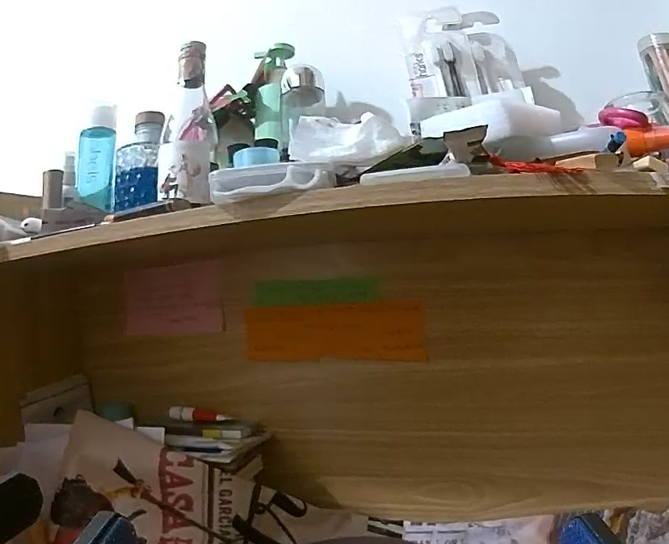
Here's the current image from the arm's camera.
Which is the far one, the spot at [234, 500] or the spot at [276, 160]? spot at [234, 500]
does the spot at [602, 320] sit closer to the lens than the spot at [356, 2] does Yes.
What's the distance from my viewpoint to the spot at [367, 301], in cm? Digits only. 53.4
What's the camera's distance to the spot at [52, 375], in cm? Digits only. 57.0
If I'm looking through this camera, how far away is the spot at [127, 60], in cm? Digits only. 65.5
